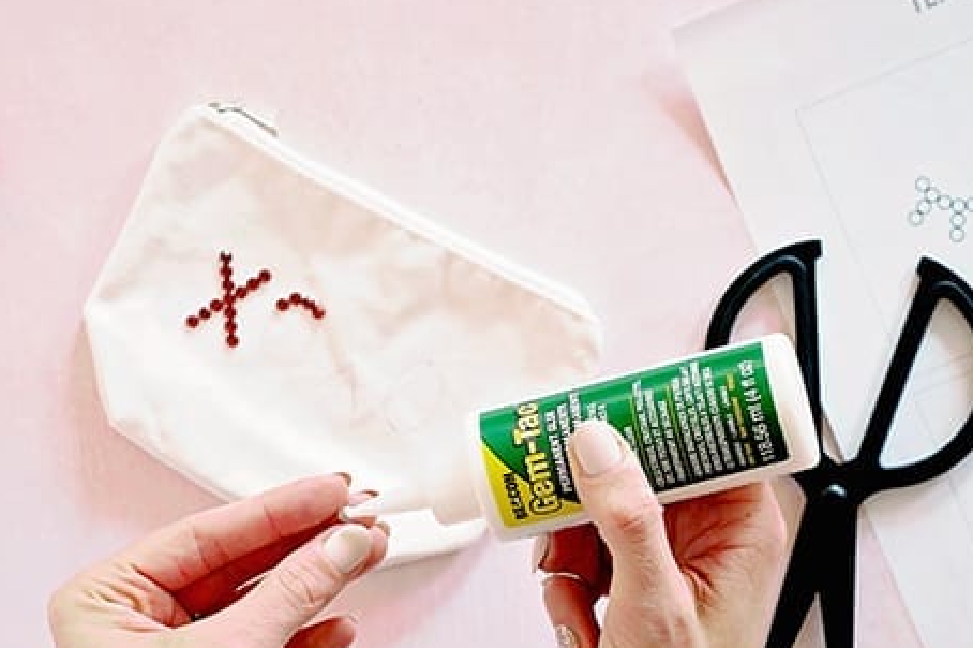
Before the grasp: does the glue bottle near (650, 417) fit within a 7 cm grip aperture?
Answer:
Yes
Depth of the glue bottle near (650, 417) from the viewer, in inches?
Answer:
22.7 in
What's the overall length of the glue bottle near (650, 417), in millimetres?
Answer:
134 mm
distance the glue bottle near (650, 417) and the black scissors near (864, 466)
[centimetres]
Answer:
15.8 cm
